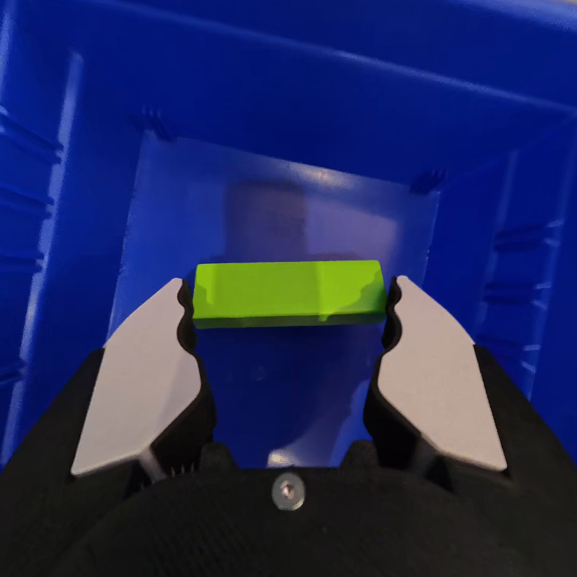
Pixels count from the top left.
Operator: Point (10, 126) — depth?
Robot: 0.101 meters
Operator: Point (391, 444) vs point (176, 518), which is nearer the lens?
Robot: Point (176, 518)
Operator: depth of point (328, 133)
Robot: 0.144 meters
